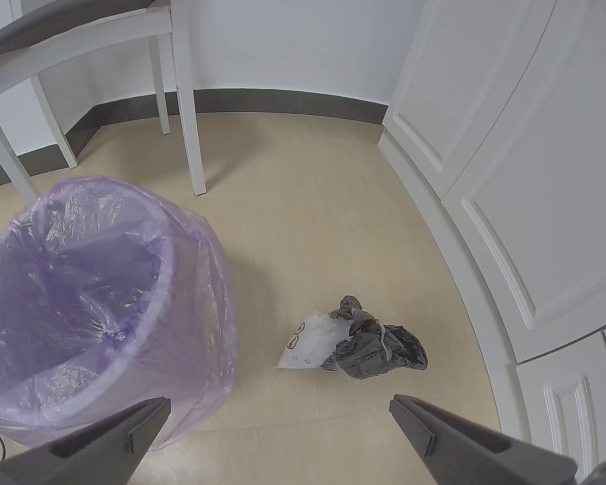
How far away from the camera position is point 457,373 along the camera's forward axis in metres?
0.379

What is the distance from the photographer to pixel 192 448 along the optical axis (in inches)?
9.08

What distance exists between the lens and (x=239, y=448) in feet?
0.809

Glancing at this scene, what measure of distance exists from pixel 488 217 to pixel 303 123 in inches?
27.48

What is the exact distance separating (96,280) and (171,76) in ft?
2.786

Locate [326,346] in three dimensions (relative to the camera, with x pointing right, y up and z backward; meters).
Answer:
(0.034, -0.137, -0.298)

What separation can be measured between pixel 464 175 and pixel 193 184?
60.9 cm

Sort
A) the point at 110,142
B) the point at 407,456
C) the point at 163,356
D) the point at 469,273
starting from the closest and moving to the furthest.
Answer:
the point at 163,356, the point at 407,456, the point at 469,273, the point at 110,142

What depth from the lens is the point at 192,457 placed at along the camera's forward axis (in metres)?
0.222

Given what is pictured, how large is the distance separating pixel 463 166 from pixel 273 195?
445 millimetres

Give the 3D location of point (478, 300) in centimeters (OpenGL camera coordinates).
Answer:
(38.4, -11.0, -44.3)

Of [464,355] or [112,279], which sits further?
[464,355]

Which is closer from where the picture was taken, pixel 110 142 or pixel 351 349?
pixel 351 349

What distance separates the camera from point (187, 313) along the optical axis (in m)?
0.157

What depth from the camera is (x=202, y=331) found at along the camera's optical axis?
0.569 ft

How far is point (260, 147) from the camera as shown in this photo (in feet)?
2.328

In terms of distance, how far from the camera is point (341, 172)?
69.7 centimetres

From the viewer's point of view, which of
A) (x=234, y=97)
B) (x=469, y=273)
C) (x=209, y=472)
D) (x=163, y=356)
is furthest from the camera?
(x=234, y=97)

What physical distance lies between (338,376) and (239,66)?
965 millimetres

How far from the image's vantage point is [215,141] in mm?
701

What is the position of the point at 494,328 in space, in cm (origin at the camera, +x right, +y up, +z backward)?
(39.5, -15.7, -39.3)

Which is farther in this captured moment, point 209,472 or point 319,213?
point 319,213

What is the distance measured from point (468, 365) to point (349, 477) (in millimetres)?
325
